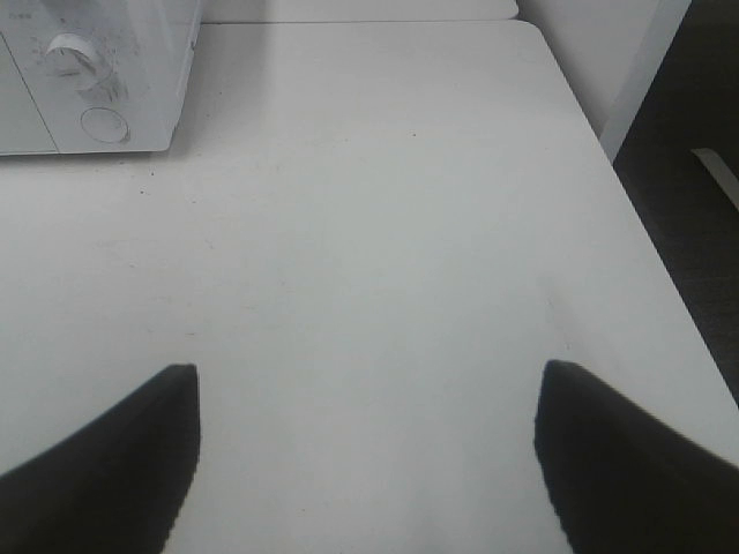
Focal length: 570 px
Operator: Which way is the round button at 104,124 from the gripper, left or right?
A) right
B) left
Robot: B
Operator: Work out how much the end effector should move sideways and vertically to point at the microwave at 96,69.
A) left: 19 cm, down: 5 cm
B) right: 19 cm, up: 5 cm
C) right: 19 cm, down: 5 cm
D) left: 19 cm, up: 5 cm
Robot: D
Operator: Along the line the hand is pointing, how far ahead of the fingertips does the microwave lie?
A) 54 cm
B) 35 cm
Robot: B
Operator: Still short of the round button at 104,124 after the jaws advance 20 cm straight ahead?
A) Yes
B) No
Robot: A
